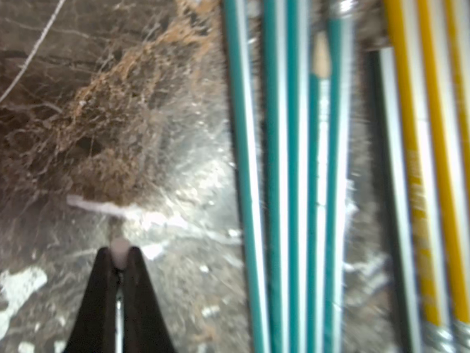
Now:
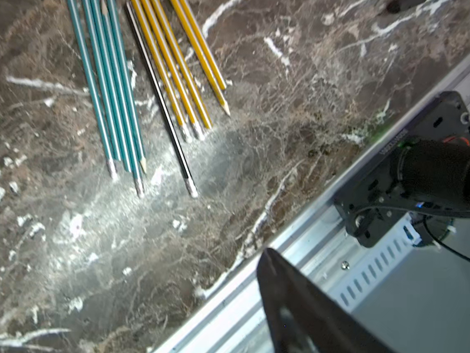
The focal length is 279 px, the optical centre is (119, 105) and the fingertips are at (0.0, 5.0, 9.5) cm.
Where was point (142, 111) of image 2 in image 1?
[350, 282]
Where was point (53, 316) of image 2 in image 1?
out of view
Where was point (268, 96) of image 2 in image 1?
out of view
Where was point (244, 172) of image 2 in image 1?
out of view
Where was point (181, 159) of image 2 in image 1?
out of view
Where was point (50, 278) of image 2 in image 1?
out of view
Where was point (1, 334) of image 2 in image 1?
out of view
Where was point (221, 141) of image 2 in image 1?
out of view
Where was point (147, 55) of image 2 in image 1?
[404, 172]
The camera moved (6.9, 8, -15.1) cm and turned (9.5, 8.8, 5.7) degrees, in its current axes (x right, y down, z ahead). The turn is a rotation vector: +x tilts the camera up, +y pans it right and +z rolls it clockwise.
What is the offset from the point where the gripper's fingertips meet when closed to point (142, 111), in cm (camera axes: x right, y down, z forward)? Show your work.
Match in image 1: (350, 282)
Lens distortion: small
Corrected for the turn = (350, 282) rotated by (-9.5, -8.8, -5.7) degrees = (324, 305)
Shift in y = 305 − 111 = 194 px
Pixels from centre = 305 − 105 = 200 px
Depth = (focal length × move down − pixels from centre × move ahead) ÷ shift = (279 × 8 − 200 × (-15.1)) ÷ 194 = (2232 − (-3020)) ÷ 194 = 5252 ÷ 194 = 27.1 cm
Right of the camera = (x − centre x) × depth ÷ focal length = (142 − 119) × 27.1 ÷ 279 = 2.2 cm
Down from the camera = (y − centre y) × depth ÷ focal length = (111 − 105) × 27.1 ÷ 279 = 0.6 cm
From the fingertips = (right, down, depth) − fingertips = (2.2, 0.6, 27.1) − (0.0, 5.0, 9.5) = (2.2, -4.4, 17.6) cm
Would the fingertips close on that exact spot? no
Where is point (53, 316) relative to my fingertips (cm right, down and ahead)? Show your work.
Match in image 1: out of view, so can't triangulate
Depth by eye ≈ 26.8 cm
Right of the camera ≈ -6.3 cm
Down from the camera ≈ 19.0 cm
From the fingertips = (right, down, depth) − fingertips = (-6.3, 19.0, 26.8) − (0.0, 5.0, 9.5) = (-6.3, 14.0, 17.3) cm
Would the fingertips close on that exact spot? no
